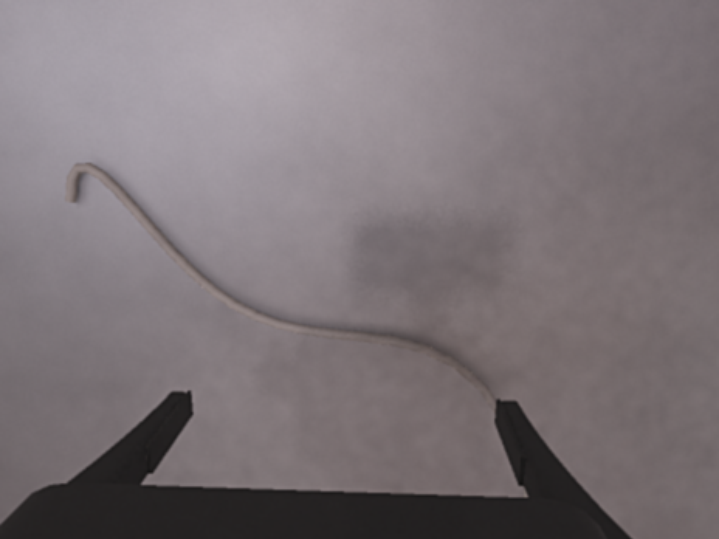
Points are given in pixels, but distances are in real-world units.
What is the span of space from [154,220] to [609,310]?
20.9cm

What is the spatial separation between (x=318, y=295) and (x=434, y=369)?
6.6 cm

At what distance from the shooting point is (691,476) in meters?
0.249

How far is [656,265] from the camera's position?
21.6cm

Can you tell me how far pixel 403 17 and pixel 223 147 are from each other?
90 mm

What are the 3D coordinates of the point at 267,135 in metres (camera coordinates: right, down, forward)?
(-0.039, -0.056, 0.204)

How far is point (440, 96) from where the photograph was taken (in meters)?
0.197

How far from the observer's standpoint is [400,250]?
0.712 feet

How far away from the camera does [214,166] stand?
8.20 inches

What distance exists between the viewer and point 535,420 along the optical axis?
0.241m

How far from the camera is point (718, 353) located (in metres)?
0.228

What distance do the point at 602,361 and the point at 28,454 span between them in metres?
0.290

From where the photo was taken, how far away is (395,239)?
21.6 centimetres

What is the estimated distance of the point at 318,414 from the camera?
243 millimetres

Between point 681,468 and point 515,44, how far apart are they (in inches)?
8.77

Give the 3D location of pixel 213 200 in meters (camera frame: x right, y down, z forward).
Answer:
(-0.064, -0.030, 0.213)

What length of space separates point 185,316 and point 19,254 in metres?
0.078

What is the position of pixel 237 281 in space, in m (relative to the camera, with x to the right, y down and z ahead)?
(-0.055, 0.005, 0.223)
